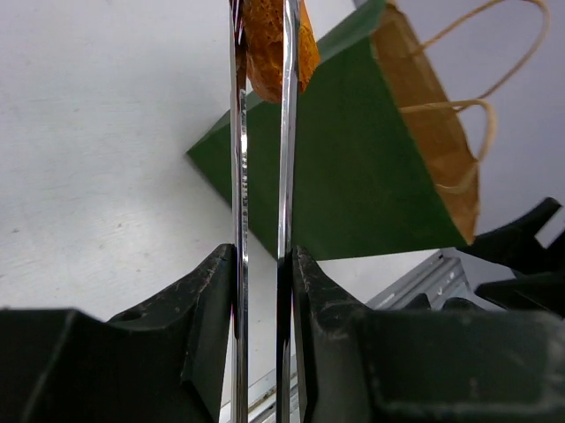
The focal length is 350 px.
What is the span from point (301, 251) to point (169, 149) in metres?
0.360

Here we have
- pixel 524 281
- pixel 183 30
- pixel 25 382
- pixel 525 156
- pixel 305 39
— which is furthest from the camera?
pixel 525 156

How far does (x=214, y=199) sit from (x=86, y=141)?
0.552 feet

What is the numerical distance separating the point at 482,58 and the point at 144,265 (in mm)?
756

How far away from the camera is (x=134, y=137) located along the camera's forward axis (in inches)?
16.61

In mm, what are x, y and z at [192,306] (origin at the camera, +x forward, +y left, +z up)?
(83, 20, -22)

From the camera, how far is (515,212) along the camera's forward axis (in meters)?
0.737

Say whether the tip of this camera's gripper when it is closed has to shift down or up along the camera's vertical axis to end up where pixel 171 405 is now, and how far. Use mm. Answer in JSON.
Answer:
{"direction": "down", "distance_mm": 21}

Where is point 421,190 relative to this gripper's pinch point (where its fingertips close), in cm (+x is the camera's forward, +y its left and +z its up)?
(15.1, -13.2, 3.8)

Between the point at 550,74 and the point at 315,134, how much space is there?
593mm

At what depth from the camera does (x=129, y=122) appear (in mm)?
422

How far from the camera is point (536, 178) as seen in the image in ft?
2.277

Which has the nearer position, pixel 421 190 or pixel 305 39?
pixel 305 39

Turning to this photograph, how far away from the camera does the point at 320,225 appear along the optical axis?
0.407 m

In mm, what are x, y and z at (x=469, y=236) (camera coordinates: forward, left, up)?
(324, -182, -21)

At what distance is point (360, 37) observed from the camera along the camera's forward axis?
0.270 meters

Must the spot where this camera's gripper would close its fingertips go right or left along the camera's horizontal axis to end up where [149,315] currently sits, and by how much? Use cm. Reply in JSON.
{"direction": "left", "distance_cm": 2.2}

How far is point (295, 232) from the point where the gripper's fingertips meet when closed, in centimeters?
29.6

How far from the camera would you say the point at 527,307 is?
14.19 inches

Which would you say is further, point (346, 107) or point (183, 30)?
point (183, 30)

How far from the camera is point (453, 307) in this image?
57.7cm

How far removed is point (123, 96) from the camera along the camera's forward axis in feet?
1.390

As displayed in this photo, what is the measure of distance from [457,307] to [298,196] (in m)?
0.367

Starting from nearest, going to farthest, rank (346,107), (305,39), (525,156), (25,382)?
(25,382) → (305,39) → (346,107) → (525,156)

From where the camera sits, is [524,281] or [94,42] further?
[94,42]

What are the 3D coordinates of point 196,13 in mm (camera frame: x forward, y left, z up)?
(521, 120, 306)

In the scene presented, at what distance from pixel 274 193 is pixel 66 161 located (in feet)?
0.758
